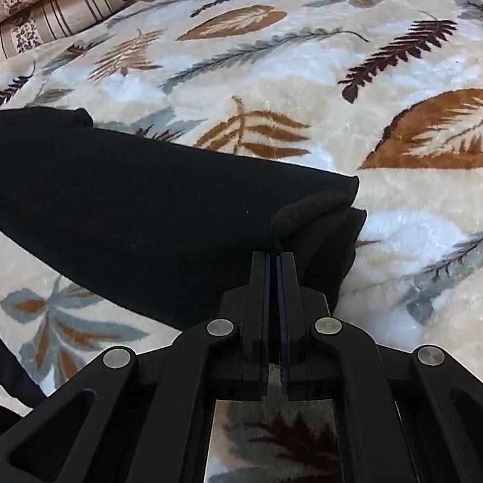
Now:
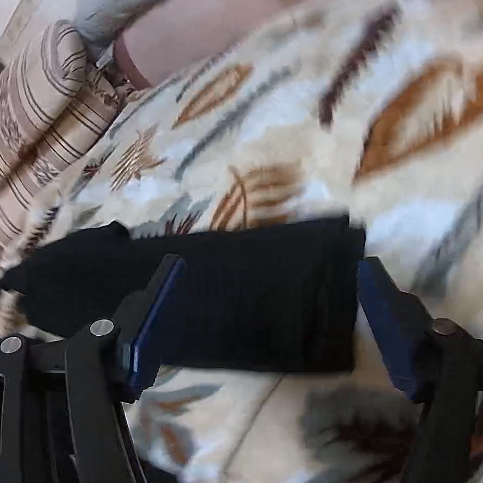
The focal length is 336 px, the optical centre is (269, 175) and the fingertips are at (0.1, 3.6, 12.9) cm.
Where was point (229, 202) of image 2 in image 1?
[221, 132]
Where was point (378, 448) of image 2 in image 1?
[316, 462]
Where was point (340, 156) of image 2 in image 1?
[355, 134]
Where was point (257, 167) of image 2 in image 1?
[267, 108]
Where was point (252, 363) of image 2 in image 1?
[187, 324]
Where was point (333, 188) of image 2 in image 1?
[339, 162]
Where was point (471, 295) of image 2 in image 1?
[457, 327]
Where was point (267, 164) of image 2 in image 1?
[278, 110]
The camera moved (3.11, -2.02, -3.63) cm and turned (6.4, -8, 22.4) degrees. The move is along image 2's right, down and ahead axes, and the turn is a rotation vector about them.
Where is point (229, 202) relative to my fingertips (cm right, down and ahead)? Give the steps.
Same point in image 1: (221, 132)
Lens distortion: small
Corrected for the turn = (221, 132) rotated by (-6.4, 8, -22.4) degrees = (262, 181)
Shift in x = 262 - 229 = 33 px
Pixels from centre = 262 - 269 = -7 px
Depth = (focal length * move right - pixels from centre * move ahead) / shift = (336 * 3.11 - (-7) * (-3.63)) / 33 = (1044.96 - 25.41) / 33 = 1019.55 / 33 = 30.9 cm
Right of the camera = (x - centre x) * depth / focal length = (229 - 269) * 30.9 / 336 = -3.7 cm
Down from the camera = (y - centre y) * depth / focal length = (202 - 175) * 30.9 / 336 = 2.5 cm
From the fingertips = (right, down, depth) - fingertips = (-3.7, 2.5, 30.9) - (0.1, 3.6, 12.9) = (-3.8, -1.1, 18.0) cm
Would the fingertips close on that exact spot? no
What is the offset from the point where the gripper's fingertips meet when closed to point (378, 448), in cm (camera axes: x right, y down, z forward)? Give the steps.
Same point in image 1: (316, 462)
Lens distortion: too large to triangulate
Estimated depth: about 13.4 cm
Right of the camera: about 6.2 cm
Down from the camera: about 15.4 cm
From the fingertips = (right, down, depth) - fingertips = (6.2, 15.4, 13.4) - (0.1, 3.6, 12.9) = (6.1, 11.8, 0.5) cm
Would the fingertips close on that exact spot? no
